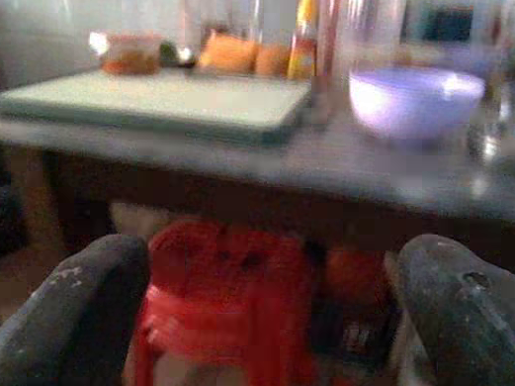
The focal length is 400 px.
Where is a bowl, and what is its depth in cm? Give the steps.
Position in the image: (400, 103)
Edge pixels: (352, 104), (478, 104)
Size in pixels = 478 - 352 = 126 px
Real size ~ 13.4 cm
Depth = focal length * real size / size in pixels = 400 * 13.4 / 126 = 42.5 cm
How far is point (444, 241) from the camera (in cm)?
9.4
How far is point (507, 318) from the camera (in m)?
0.066
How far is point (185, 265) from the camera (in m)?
0.646
